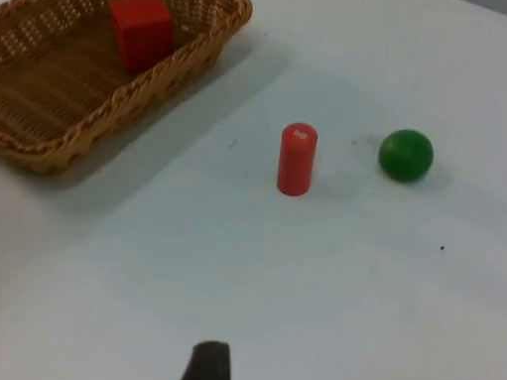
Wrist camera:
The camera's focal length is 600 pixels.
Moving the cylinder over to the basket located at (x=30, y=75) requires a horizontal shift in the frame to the left.
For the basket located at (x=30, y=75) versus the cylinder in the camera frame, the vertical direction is up.
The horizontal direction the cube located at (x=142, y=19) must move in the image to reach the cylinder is right.
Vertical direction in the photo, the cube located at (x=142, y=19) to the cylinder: down.
